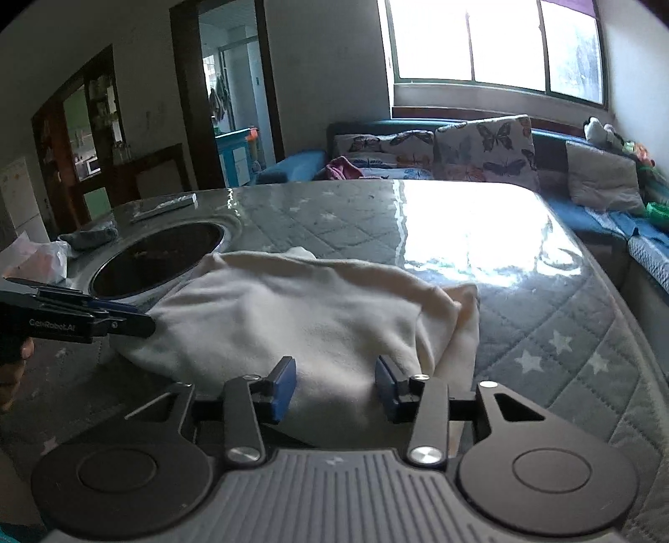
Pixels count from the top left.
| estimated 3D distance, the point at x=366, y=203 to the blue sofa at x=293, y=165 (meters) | 1.12 |
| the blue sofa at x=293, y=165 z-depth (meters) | 1.46 |
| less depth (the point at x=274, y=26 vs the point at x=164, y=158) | point at x=274, y=26 |
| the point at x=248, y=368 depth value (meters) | 0.17 |
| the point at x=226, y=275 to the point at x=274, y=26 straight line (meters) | 2.22 |
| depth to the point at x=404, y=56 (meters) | 2.06 |
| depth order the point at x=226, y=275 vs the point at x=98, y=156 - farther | point at x=98, y=156 |
